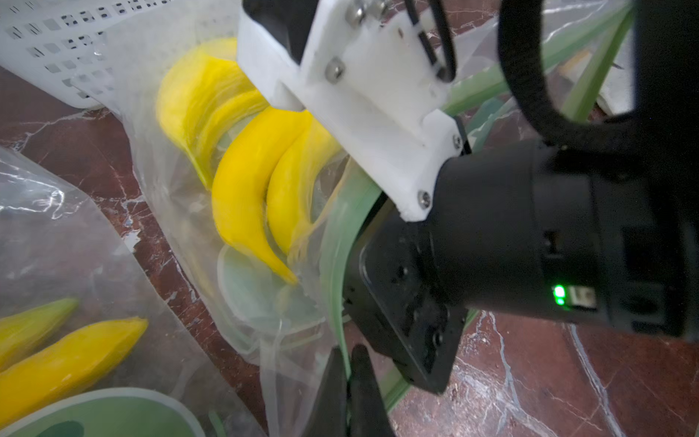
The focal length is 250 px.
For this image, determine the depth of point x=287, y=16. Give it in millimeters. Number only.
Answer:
70
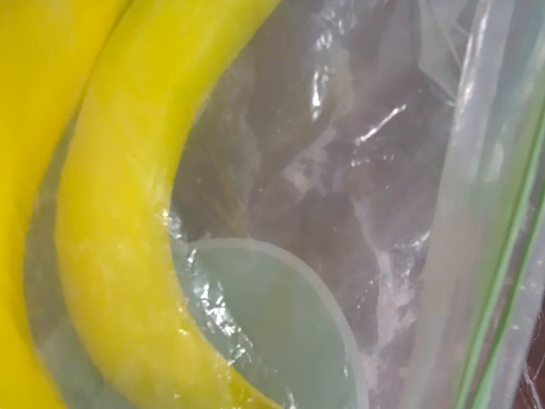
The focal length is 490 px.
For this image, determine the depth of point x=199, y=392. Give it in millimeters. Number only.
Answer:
133
